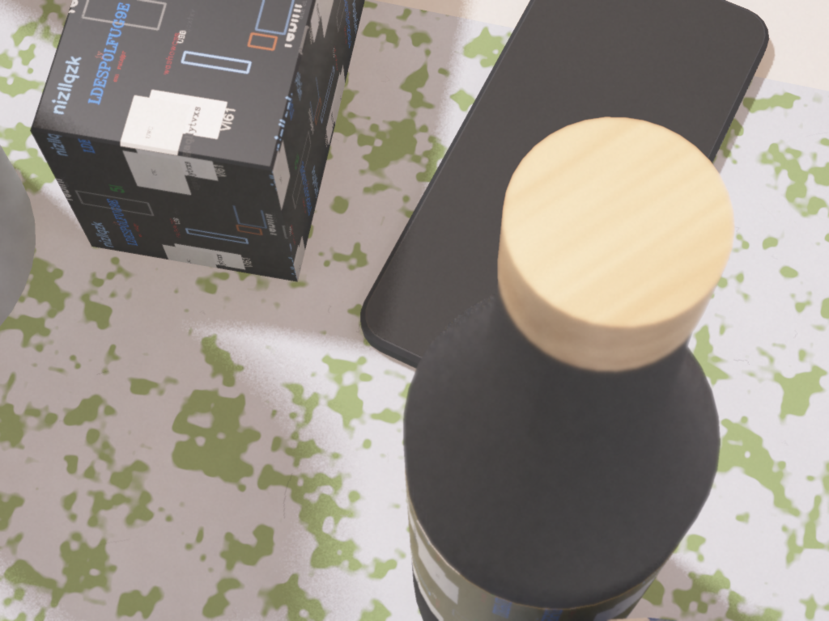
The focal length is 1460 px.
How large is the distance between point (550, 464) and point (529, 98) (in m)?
0.23

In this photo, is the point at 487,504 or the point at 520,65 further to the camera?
the point at 520,65

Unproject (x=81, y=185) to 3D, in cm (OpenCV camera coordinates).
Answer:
(-9.1, -3.4, 40.1)

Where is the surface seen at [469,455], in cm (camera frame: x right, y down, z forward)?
(0.9, 2.5, 25.1)

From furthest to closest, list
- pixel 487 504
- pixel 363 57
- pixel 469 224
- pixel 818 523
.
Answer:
pixel 363 57
pixel 469 224
pixel 818 523
pixel 487 504

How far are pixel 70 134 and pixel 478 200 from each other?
0.12m

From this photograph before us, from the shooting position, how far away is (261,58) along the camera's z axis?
381 millimetres

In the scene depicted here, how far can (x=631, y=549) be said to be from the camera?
260mm

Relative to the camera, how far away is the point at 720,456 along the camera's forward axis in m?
0.42

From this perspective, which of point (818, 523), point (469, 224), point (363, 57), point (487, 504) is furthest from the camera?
point (363, 57)

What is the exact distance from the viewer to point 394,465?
41.7 cm

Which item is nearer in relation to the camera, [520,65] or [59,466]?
[59,466]

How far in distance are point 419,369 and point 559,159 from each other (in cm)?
9.2

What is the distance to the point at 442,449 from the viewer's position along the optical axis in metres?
0.26

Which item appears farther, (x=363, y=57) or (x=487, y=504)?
(x=363, y=57)

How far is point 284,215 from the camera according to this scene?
1.303ft

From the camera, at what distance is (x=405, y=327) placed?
42.4 cm

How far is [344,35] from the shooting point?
0.45m

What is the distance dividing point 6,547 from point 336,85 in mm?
167

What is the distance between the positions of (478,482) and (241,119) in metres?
0.16

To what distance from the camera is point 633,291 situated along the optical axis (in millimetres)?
187

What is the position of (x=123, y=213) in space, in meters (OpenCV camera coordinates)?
(-0.082, -0.028, 0.414)

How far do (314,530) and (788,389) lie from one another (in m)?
0.14
